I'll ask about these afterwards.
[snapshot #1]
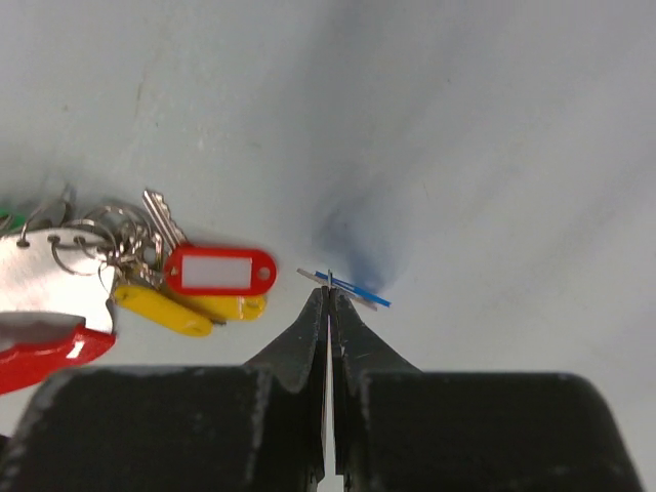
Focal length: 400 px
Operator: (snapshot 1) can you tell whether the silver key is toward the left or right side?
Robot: Left
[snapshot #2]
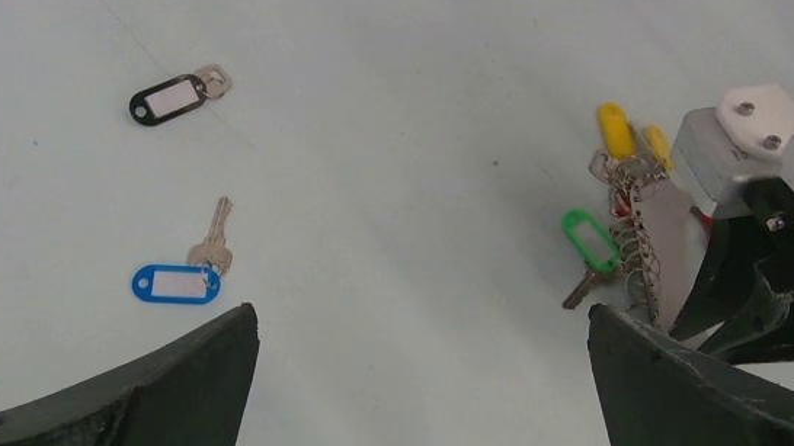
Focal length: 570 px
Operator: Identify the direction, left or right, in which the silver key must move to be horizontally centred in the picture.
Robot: Right
